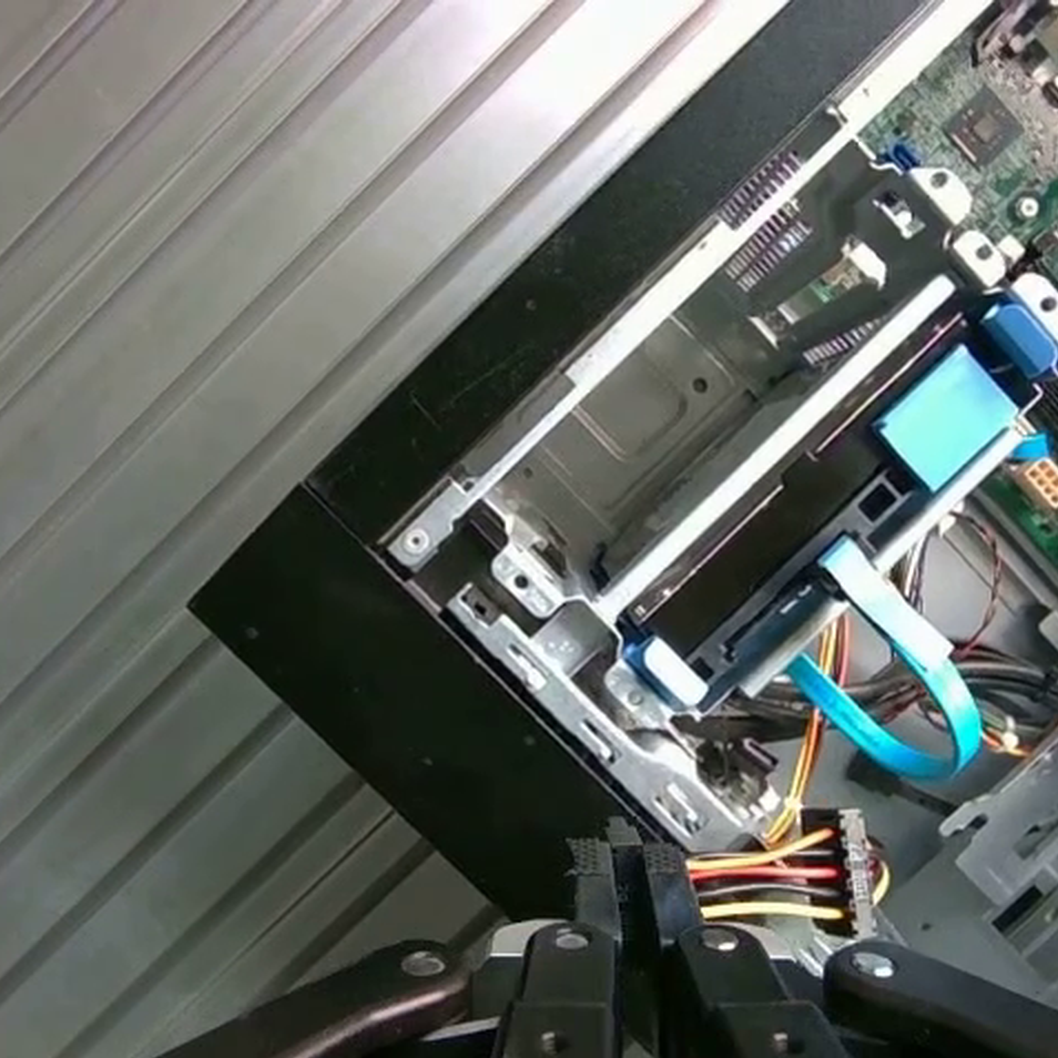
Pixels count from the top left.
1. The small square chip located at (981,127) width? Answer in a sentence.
The width of the small square chip located at (981,127) is 23 millimeters.
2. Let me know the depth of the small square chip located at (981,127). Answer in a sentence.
In this image, the depth of the small square chip located at (981,127) is roughly 322 millimeters.
